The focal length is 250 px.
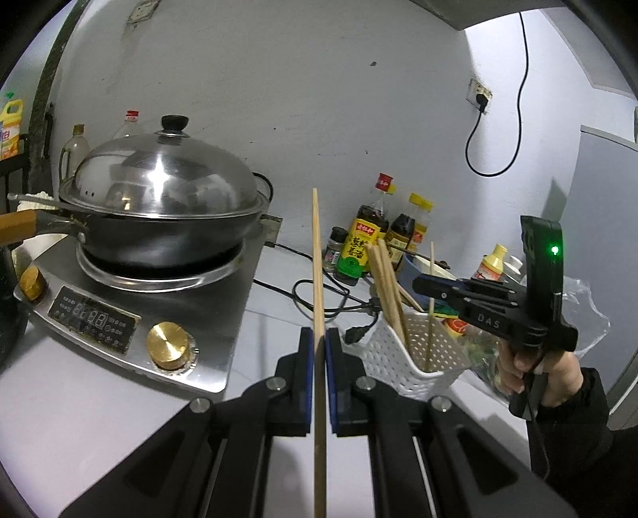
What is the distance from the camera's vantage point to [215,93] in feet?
1.407

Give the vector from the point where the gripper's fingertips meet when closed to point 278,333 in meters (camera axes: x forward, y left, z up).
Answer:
(0.232, 0.057, -0.059)

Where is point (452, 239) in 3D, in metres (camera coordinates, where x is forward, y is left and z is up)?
(0.686, -0.433, 0.103)

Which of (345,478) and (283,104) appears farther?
(283,104)

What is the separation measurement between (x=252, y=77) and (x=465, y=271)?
34.65 inches

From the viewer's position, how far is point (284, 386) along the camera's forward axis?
7.8 centimetres

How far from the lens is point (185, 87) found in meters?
0.404

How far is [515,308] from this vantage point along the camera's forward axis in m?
0.159

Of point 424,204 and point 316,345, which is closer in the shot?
point 316,345

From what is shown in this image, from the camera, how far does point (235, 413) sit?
0.207ft

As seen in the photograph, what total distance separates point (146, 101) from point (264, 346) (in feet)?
2.136

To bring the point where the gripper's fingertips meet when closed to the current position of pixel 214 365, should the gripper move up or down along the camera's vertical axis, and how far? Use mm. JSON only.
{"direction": "down", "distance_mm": 50}

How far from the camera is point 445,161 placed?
0.567 m

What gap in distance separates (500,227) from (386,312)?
74.7cm

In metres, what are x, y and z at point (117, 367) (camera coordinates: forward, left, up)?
(0.203, 0.235, -0.113)

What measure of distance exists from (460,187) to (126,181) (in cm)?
77.2

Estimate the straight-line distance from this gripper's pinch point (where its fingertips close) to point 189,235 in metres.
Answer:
0.167

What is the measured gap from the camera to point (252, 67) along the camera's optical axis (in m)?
0.408

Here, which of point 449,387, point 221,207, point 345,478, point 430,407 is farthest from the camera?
point 449,387

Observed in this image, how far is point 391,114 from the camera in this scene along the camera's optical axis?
1.636ft

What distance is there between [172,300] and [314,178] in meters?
0.449

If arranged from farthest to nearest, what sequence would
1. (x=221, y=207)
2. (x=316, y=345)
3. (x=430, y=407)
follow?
(x=221, y=207) > (x=316, y=345) > (x=430, y=407)

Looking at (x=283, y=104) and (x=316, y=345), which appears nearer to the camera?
(x=316, y=345)

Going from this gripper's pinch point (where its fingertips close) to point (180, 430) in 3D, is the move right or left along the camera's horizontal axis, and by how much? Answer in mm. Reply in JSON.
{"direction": "left", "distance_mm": 40}

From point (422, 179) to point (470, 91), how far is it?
1.122 feet

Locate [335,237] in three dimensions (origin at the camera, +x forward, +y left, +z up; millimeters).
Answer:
(561, -45, 78)

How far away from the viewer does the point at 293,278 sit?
521mm
